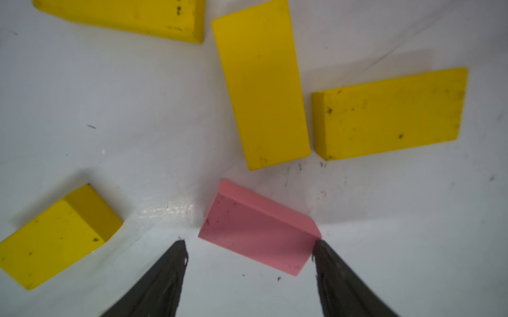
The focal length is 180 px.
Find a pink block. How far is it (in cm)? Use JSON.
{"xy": [288, 230], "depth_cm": 9.2}
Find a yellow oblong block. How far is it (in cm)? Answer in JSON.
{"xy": [397, 113], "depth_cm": 7.9}
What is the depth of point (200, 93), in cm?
8.9
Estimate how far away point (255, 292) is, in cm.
12.5
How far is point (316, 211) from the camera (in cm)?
10.9
